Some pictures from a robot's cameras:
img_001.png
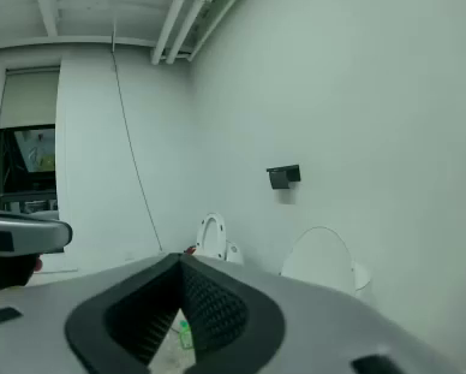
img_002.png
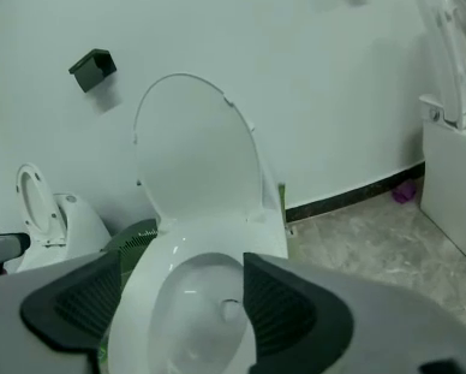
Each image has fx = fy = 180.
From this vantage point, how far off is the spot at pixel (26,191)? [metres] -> ~0.52 metres
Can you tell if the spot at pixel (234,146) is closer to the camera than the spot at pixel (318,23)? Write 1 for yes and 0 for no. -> 1
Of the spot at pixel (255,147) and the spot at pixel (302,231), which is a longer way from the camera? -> The spot at pixel (302,231)
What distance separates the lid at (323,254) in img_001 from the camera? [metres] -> ~0.75 metres
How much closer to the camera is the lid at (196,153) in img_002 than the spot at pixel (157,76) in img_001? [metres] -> 1.33 metres
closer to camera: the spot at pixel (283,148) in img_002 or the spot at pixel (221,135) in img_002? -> The spot at pixel (221,135) in img_002
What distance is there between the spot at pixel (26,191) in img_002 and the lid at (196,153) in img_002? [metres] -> ~0.90 metres
